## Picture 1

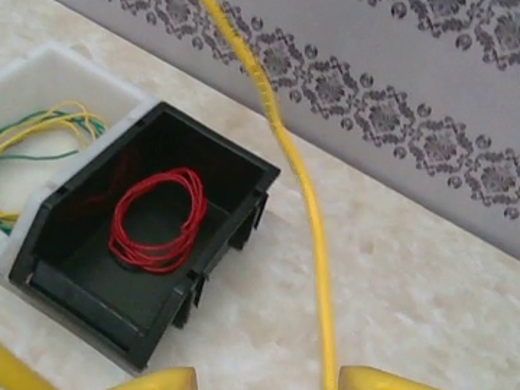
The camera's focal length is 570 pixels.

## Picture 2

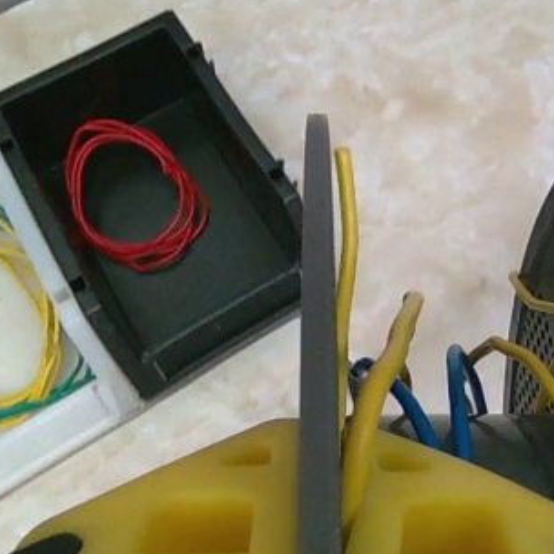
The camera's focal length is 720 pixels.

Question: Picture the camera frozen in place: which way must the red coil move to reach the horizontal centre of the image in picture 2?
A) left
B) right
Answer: B)

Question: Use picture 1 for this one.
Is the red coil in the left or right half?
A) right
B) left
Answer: B)

